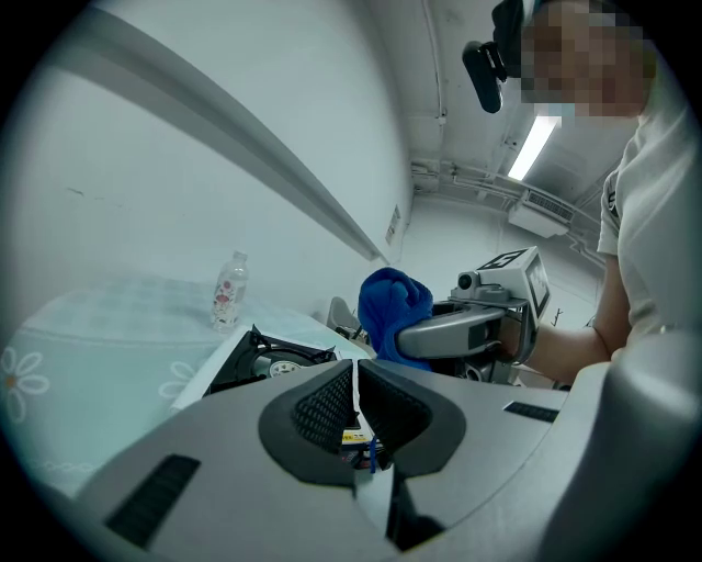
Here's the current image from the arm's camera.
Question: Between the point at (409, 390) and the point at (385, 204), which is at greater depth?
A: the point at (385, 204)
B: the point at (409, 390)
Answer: A: the point at (385, 204)

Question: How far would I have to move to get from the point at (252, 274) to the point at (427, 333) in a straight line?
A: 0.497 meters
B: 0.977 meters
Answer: B: 0.977 meters

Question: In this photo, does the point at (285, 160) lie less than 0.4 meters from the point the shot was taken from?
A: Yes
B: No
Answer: B: No

